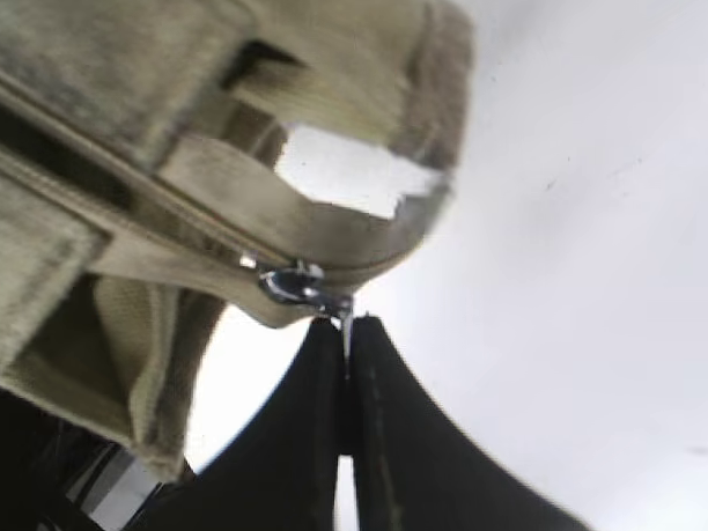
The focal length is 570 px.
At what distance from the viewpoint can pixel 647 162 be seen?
273 mm

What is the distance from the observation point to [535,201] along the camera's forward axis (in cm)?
28.2

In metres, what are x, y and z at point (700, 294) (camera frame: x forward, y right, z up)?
(0.296, 0.179, -0.015)

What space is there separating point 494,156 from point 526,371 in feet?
0.401

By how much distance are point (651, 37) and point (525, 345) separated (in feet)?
0.529

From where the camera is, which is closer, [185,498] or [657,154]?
[185,498]

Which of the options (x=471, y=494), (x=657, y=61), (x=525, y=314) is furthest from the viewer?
(x=525, y=314)

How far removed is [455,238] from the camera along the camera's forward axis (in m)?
0.290

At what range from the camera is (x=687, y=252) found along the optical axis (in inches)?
11.37

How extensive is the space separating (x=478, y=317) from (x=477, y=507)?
0.250m

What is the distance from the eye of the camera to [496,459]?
13.31 inches

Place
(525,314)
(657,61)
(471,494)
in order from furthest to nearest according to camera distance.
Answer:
(525,314)
(657,61)
(471,494)

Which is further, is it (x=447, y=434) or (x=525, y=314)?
(x=525, y=314)

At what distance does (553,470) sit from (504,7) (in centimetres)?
25.5

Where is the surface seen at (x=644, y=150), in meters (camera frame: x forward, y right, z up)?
(0.271, 0.139, 0.055)

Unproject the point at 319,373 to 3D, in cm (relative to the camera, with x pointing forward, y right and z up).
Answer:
(9.4, -0.6, -1.8)

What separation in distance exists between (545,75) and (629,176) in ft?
0.214

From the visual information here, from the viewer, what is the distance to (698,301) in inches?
11.73

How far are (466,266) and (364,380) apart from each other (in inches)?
8.29

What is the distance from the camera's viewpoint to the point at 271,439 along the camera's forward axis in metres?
0.077

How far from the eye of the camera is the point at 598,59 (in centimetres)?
25.7

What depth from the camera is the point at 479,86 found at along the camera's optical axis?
0.263 meters

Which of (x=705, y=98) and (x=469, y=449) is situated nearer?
(x=469, y=449)
